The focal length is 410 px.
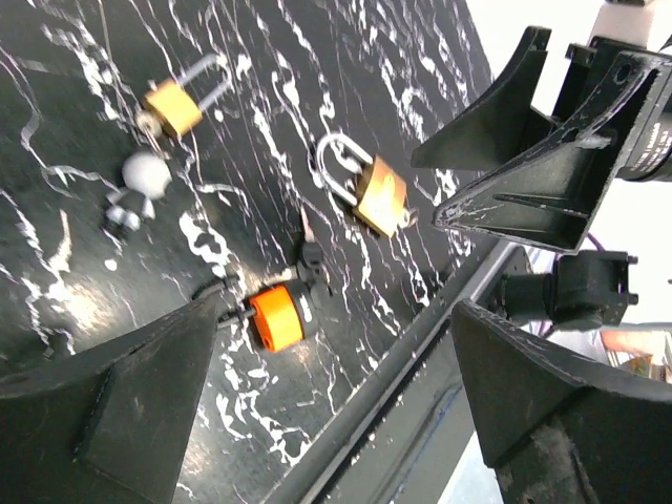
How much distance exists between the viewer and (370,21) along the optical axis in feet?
1.470

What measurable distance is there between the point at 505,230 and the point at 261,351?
18.9cm

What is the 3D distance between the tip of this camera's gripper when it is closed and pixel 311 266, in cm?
18.7

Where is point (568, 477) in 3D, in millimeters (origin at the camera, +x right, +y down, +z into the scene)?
(43, 41, 75)

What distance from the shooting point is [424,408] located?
16.59 inches

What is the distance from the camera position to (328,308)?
1.164ft

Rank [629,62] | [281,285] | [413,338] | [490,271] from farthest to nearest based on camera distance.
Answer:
[490,271], [413,338], [281,285], [629,62]

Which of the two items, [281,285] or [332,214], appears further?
[332,214]

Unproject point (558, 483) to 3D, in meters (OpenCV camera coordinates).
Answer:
(0.043, 0.044, 0.079)

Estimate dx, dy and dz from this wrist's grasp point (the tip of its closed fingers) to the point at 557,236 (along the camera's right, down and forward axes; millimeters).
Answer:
(130, -30, 87)

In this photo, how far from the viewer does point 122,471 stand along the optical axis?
0.278 ft

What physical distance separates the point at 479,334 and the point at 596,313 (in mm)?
401

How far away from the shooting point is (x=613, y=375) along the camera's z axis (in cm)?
7.9

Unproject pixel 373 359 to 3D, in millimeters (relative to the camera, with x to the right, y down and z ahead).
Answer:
(33, 97, 383)

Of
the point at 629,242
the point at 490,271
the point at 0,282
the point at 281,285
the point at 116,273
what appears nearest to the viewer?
the point at 0,282

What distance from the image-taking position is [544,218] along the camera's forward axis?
0.234 metres

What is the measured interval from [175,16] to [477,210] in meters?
0.254

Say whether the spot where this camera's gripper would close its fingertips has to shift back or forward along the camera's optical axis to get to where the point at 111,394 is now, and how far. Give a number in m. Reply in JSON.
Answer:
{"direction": "back", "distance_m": 0.069}

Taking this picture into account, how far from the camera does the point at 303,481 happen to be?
0.318 m

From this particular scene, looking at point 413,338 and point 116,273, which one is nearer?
point 116,273

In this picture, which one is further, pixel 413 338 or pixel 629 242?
pixel 629 242

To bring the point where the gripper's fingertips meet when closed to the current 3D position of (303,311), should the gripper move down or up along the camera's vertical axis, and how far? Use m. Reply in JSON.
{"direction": "down", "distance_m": 0.022}

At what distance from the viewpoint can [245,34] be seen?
334mm

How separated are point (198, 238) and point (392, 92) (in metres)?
0.291

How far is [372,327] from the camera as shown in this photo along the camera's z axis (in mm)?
388

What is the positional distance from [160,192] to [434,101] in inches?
15.09

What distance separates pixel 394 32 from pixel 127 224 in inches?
15.30
